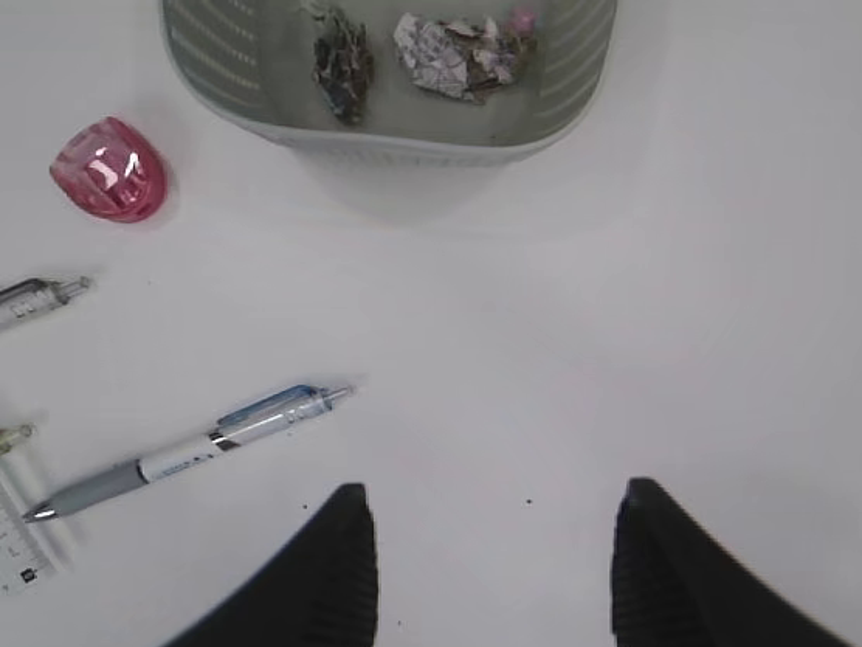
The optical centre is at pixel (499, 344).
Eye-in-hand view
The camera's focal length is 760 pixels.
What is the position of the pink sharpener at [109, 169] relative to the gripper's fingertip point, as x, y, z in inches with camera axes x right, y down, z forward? (-6.4, -3.9, 7.9)
